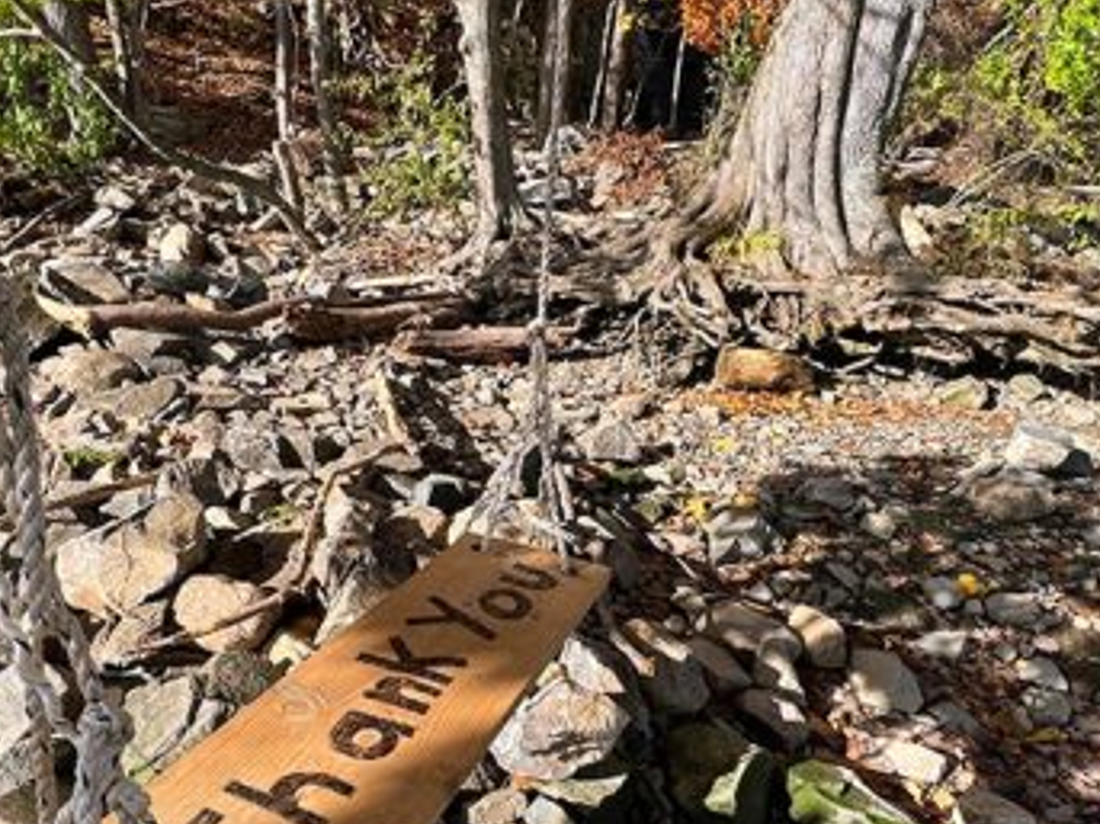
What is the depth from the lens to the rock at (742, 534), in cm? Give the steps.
Edge pixels: (704, 535), (779, 535)
Physical size parallel to the image plane ~ 29.6 cm
Size in the image = 779 - 704 = 75 px
Focal length ~ 900 px
Depth = focal length * physical size / size in the image = 900 * 29.6 / 75 = 355.2 cm
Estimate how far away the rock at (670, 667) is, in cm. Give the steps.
Edge pixels: (638, 619), (694, 714)
Physical size parallel to the image plane ~ 33.3 cm
Size in the image = sqrt((694 - 638)**2 + (714 - 619)**2) = 110 px
Depth = focal length * physical size / size in the image = 900 * 33.3 / 110 = 272.5 cm
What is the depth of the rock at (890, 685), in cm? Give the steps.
Edge pixels: (848, 681), (918, 681)
Physical size parallel to the image plane ~ 23.3 cm
Size in the image = 918 - 848 = 70 px
Depth = focal length * physical size / size in the image = 900 * 23.3 / 70 = 299.6 cm
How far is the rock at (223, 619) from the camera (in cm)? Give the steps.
Edge pixels: (171, 613), (279, 613)
Physical size parallel to the image plane ~ 30.5 cm
Size in the image = 279 - 171 = 108 px
Depth = focal length * physical size / size in the image = 900 * 30.5 / 108 = 254.2 cm
